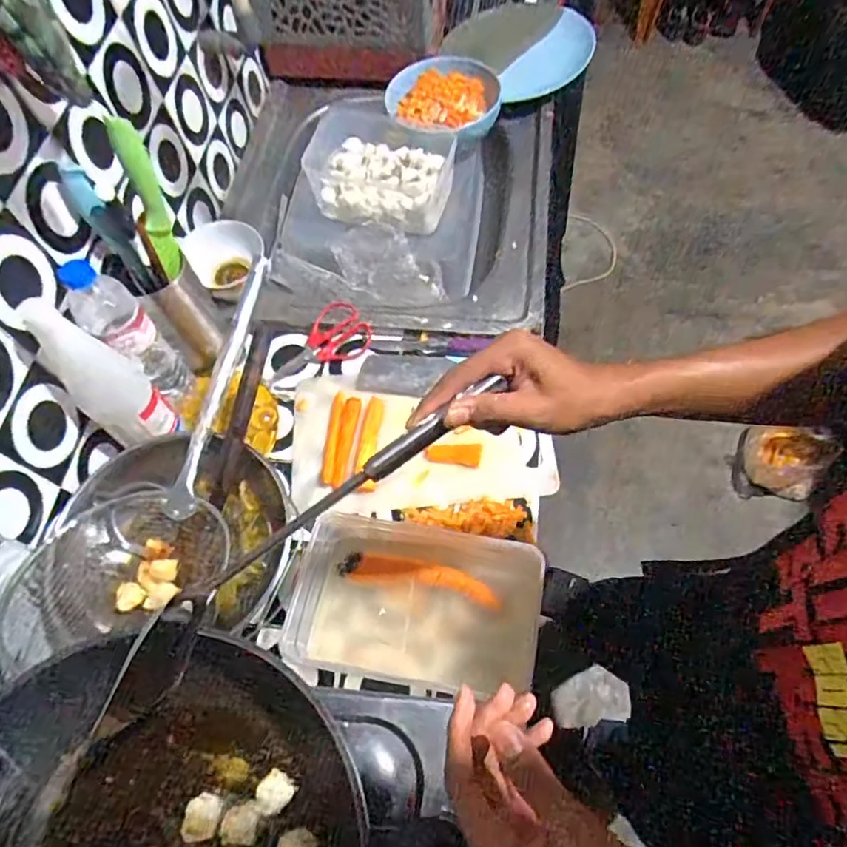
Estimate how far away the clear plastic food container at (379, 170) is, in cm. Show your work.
Opposite edges: (303, 153), (450, 194)
True size ≈ 22.4 cm
Size in the image = √((450 - 303)² + (194 - 153)²) = 153 px
Focal length ≈ 580 px
Distance = focal length · true size / size in the image = 580 · 22.4 / 153 = 84.9 cm
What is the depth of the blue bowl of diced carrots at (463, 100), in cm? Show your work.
Opposite edges: (385, 88), (500, 105)
True size ≈ 18.1 cm
Size in the image = √((500 - 385)² + (105 - 88)²) = 116 px
Distance = focal length · true size / size in the image = 580 · 18.1 / 116 = 90.5 cm
